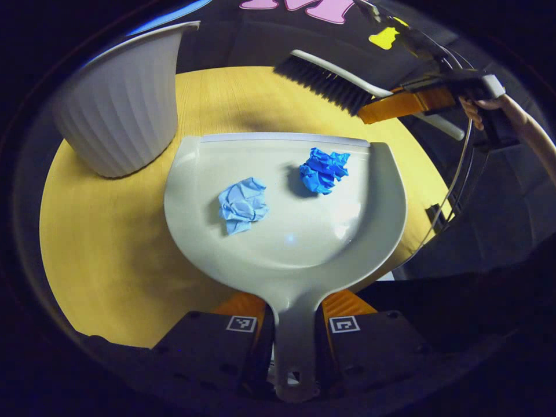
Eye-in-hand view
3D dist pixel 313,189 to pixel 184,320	14.5 cm
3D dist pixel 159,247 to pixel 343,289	19.6 cm
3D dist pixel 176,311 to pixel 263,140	22.7 cm
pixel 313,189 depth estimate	15.8 cm
